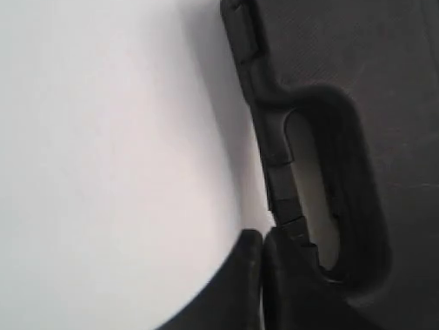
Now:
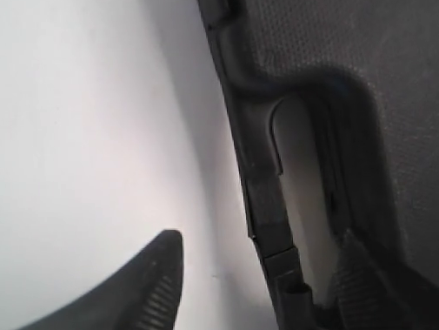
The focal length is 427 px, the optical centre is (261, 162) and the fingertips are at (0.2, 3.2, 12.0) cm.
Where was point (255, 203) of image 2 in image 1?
[274, 183]
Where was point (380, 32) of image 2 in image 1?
[359, 65]
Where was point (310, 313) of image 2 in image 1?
[317, 264]
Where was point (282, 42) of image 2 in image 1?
[293, 69]
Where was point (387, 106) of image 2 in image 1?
[366, 113]
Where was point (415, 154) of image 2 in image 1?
[388, 146]
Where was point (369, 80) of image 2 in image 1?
[352, 95]
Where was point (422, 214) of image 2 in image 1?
[395, 189]
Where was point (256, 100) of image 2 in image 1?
[274, 110]
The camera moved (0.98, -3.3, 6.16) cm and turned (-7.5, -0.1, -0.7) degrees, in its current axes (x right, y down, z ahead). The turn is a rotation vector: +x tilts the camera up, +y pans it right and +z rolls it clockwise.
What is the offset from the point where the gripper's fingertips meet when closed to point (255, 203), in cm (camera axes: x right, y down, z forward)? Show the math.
In image 1: (274, 183)
Lens distortion: small
Corrected for the turn = (274, 183) rotated by (7.5, 0.1, 0.7) degrees = (275, 127)
Shift in y = 127 - 203 = -76 px
Pixels from centre = 127 - 162 = -35 px
Depth = (focal length × move down - pixels from centre × move ahead) / shift = (427 × (-3.3) - (-35) × 6.16) / (-76) = (-1409.1 - (-215.6)) / (-76) = -1193.5 / (-76) = 15.7 cm
Right of the camera = (x - centre x) × depth / focal length = (255 - 261) × 15.7 / 427 = -0.2 cm
Down from the camera = (y - centre y) × depth / focal length = (203 - 162) × 15.7 / 427 = 1.5 cm
Offset = (right, down, depth) - fingertips = (-0.2, 1.5, 15.7) - (0.2, 3.2, 12.0) = (-0.4, -1.7, 3.7) cm
Is that point where the fingertips would close? no
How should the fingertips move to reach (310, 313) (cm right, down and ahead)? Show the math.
In image 1: (317, 264)
Lens distortion: small
Corrected for the turn = (317, 264) rotated by (7.5, 0.1, 0.7) degrees = (316, 207)
Shift in y = 207 - 313 = -106 px
Pixels from centre = 207 - 162 = 45 px
Depth = (focal length × move down - pixels from centre × move ahead) / shift = (427 × (-3.3) - 45 × 6.16) / (-106) = (-1409.1 - 277.2) / (-106) = -1686.3 / (-106) = 15.9 cm
Right of the camera = (x - centre x) × depth / focal length = (310 - 261) × 15.9 / 427 = 1.8 cm
Down from the camera = (y - centre y) × depth / focal length = (313 - 162) × 15.9 / 427 = 5.6 cm
Offset = (right, down, depth) - fingertips = (1.8, 5.6, 15.9) - (0.2, 3.2, 12.0) = (1.6, 2.4, 3.9) cm
Is that point where the fingertips would close? no
